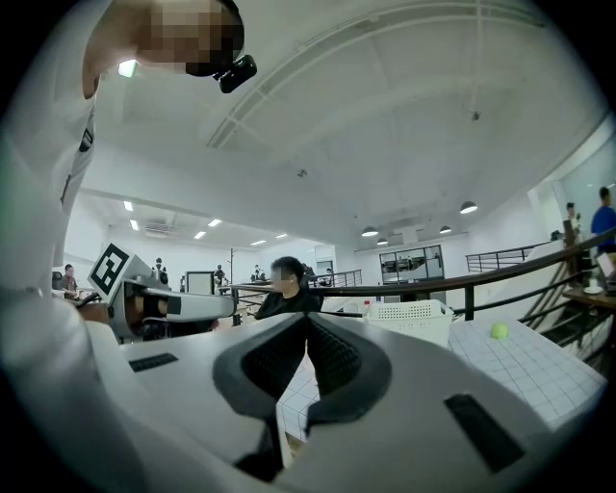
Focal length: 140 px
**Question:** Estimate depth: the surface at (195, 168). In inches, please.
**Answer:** About 73.5 inches.

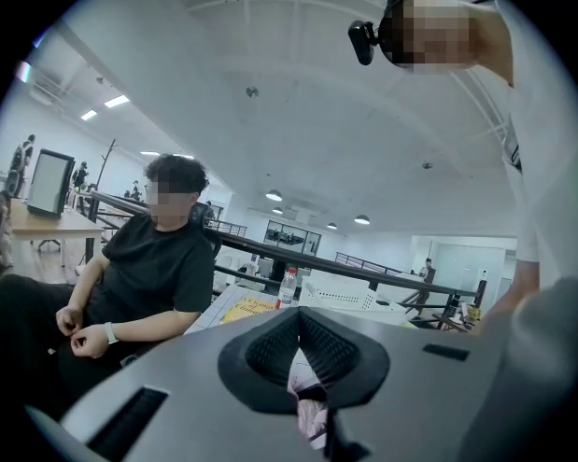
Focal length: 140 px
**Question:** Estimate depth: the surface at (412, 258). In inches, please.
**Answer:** About 138.2 inches.

